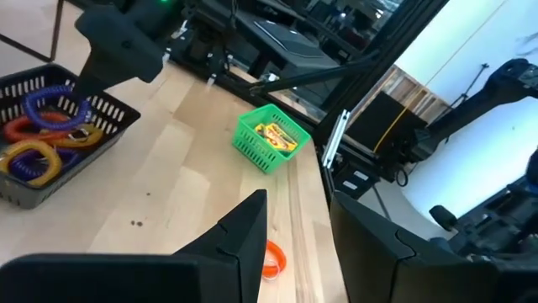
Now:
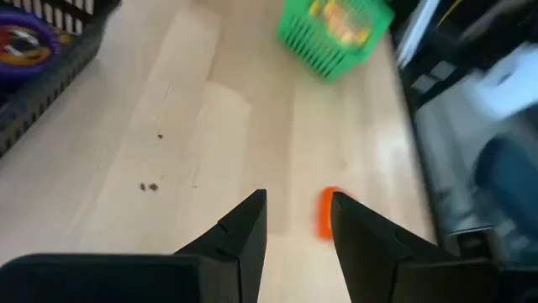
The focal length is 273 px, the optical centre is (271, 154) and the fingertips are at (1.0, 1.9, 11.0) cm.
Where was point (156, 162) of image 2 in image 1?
[143, 208]
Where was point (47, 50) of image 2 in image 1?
[91, 138]
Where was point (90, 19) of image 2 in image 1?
[118, 124]
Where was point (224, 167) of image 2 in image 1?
[188, 218]
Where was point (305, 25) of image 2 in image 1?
[250, 136]
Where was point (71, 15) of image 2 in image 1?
[107, 121]
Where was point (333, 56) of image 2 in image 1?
[269, 157]
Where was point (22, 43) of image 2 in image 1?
[78, 133]
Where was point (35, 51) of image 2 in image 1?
[84, 138]
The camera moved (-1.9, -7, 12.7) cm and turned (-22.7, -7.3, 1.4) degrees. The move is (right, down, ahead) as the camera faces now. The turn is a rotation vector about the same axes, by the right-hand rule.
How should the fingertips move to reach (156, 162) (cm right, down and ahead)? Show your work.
In image 1: (143, 208)
Lens distortion: small
With the camera's turn undone = (143, 208) rotated by (22.7, 7.3, -1.4) degrees = (184, 101)
Disparity in y = 101 - 162 = -61 px
Pixels from centre = 101 - 154 = -53 px
Depth = (focal length * move down - pixels from centre * move ahead) / disparity = (273 * (-7) - (-53) * 12.7) / (-61) = (-1911 - (-673.1)) / (-61) = -1237.9 / (-61) = 20.3 cm
Right of the camera = (x - centre x) * depth / focal length = (156 - 271) * 20.3 / 273 = -8.6 cm
Down from the camera = (y - centre y) * depth / focal length = (162 - 154) * 20.3 / 273 = 0.6 cm
From the fingertips = (right, down, depth) - fingertips = (-8.6, 0.6, 20.3) - (1.0, 1.9, 11.0) = (-9.6, -1.3, 9.3) cm
Between the fingers? no
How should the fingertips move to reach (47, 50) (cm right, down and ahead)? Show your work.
In image 1: (91, 138)
Lens distortion: small
With the camera's turn undone = (91, 138) rotated by (22.7, 7.3, -1.4) degrees = (121, 31)
Disparity in x = 121 - 47 = 74 px
Pixels from centre = 121 - 271 = -150 px
Depth = (focal length * move right - pixels from centre * move ahead) / disparity = (273 * (-1.9) - (-150) * 12.7) / 74 = (-518.7 - (-1905)) / 74 = 1386.3 / 74 = 18.7 cm
Right of the camera: about -15.6 cm
Down from the camera: about -7.2 cm
From the fingertips = (right, down, depth) - fingertips = (-15.6, -7.2, 18.7) - (1.0, 1.9, 11.0) = (-16.6, -9.1, 7.7) cm
Between the fingers? no
